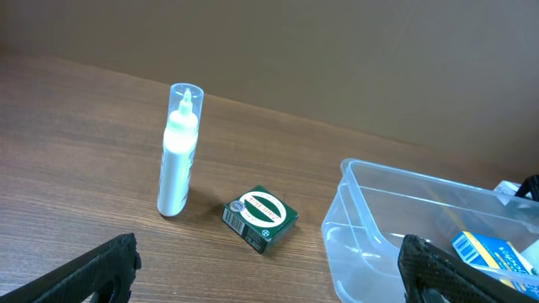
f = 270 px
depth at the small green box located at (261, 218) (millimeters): 298
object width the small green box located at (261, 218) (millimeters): 66
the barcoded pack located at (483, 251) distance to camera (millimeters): 341
